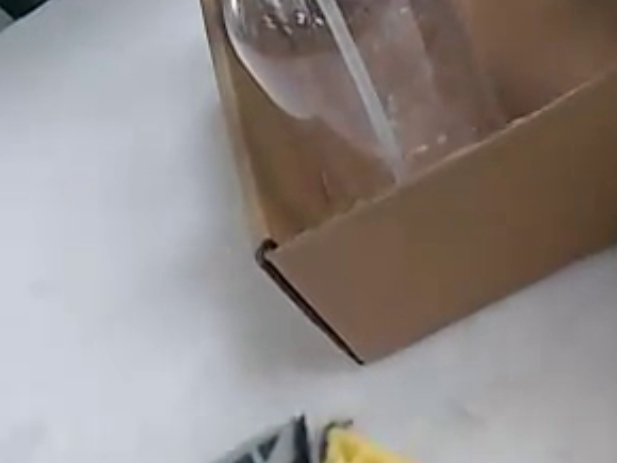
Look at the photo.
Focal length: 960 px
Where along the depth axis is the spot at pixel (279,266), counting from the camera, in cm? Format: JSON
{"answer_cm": 21.9}
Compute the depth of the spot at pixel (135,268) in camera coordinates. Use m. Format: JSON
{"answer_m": 0.324}
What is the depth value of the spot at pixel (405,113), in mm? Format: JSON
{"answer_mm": 220}
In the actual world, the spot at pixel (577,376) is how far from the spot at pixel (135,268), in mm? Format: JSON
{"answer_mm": 163}
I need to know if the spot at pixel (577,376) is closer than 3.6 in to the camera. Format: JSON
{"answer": false}
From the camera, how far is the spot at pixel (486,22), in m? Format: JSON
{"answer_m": 0.306}
